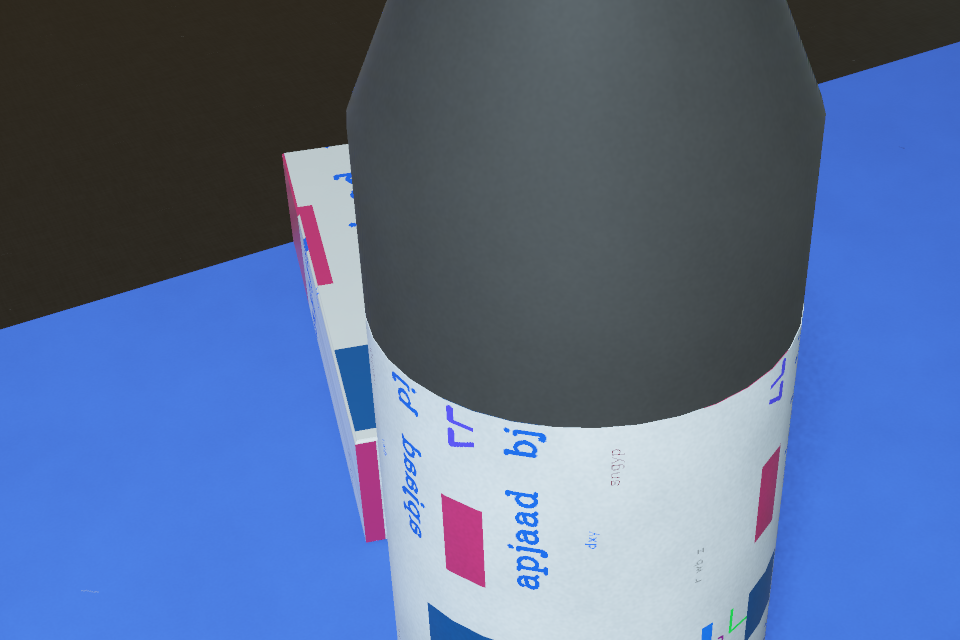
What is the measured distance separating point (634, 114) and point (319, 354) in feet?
0.999

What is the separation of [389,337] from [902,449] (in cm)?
25.4

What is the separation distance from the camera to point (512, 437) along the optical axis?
22.4 cm

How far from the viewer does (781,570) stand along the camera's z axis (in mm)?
399

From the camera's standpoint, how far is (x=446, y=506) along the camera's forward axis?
241 mm

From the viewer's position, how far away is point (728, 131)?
0.201m

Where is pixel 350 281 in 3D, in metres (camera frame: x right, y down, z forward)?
(-0.041, -0.012, 0.454)

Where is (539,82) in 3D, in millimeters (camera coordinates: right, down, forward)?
(8, -32, 196)

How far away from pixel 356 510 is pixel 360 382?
0.133 ft

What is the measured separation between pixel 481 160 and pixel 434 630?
4.03 inches

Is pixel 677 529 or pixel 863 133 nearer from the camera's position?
pixel 677 529

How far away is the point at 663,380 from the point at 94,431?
0.941 feet

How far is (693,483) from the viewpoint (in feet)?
0.760

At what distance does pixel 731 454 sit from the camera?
0.233 metres

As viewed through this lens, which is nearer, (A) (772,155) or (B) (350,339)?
(A) (772,155)

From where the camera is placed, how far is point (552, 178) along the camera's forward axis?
0.198 m

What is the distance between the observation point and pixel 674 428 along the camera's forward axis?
0.731 ft

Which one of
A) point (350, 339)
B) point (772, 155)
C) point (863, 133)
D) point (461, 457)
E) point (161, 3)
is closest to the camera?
point (772, 155)

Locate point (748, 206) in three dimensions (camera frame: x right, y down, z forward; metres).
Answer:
(0.038, -0.016, 0.205)

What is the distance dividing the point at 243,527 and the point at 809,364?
191 mm

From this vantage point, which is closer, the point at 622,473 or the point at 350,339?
the point at 622,473

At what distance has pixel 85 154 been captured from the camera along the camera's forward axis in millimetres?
2021

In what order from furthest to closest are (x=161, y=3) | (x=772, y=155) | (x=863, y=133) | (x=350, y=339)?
(x=161, y=3) > (x=863, y=133) > (x=350, y=339) > (x=772, y=155)
